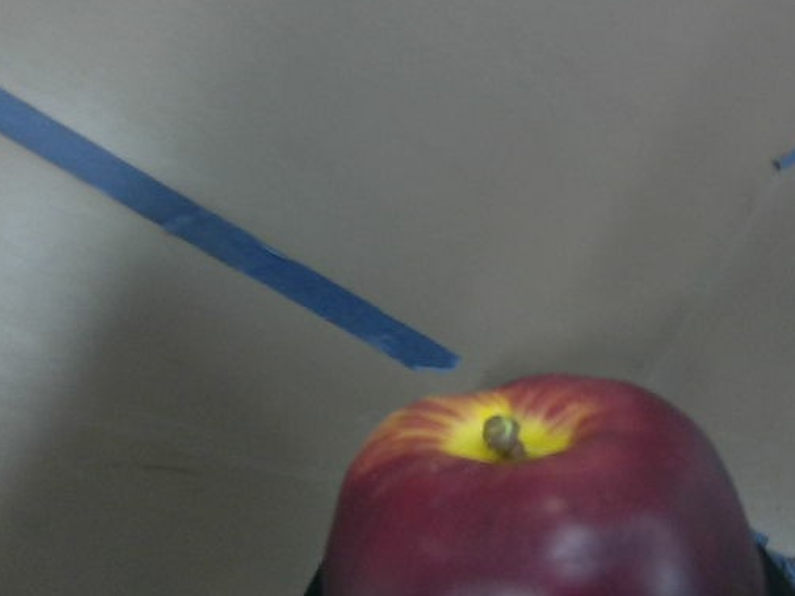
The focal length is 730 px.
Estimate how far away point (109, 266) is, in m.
0.191
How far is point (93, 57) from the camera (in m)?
0.187
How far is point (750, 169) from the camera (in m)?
0.210
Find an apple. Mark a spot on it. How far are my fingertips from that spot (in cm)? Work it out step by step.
Where the fingertips would meet: pixel (540, 571), depth ≈ 16.0 cm
Apple: pixel (540, 527), depth ≈ 13.3 cm
Forward = object depth - fingertip depth = 13.3 - 16.0 = -2.7 cm
Right of the fingertips ≈ -0.2 cm
Down from the fingertips ≈ -1.8 cm
Distance = √(forward² + right² + down²) = √((-2.7)² + (-0.2)² + (-1.8)²) = 3.3 cm
